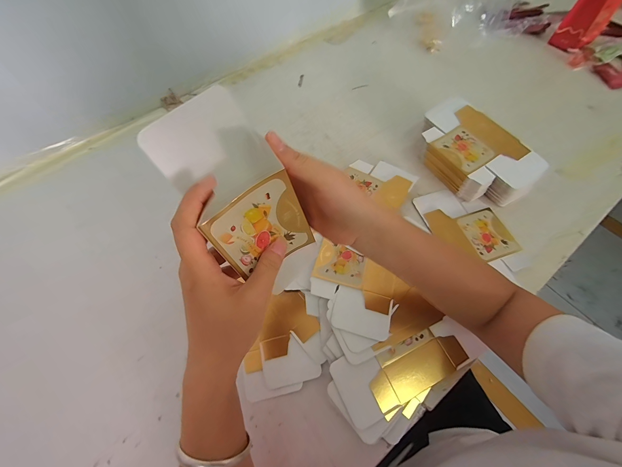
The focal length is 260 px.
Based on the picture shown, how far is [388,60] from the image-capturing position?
589 mm

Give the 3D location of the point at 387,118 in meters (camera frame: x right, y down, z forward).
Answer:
(0.152, -0.228, 0.522)

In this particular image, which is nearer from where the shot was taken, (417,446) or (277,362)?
(277,362)

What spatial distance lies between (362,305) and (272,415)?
165mm

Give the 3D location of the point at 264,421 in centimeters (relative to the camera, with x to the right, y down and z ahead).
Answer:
(-5.4, 21.6, 30.3)

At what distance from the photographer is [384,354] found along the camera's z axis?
0.310 m

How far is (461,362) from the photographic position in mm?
311

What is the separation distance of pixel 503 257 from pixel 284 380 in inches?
13.63

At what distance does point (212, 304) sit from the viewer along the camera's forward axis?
0.181 m

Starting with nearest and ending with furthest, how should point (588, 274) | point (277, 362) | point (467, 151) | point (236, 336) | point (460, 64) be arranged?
point (236, 336), point (277, 362), point (467, 151), point (460, 64), point (588, 274)

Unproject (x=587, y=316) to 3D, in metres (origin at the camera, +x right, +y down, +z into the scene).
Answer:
(1.091, 0.327, 1.042)

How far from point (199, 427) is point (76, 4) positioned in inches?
29.71

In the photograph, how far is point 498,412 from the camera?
18.33 inches

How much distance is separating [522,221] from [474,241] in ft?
0.310

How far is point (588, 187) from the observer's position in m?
0.439

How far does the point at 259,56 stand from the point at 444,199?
0.546 metres

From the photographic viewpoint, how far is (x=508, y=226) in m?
0.402

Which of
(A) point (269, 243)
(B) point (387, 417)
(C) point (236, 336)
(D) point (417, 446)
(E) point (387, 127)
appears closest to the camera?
(C) point (236, 336)

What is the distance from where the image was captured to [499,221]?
405 mm

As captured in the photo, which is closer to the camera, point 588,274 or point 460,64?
point 460,64

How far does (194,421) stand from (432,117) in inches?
19.68

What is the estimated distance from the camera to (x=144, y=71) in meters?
0.602
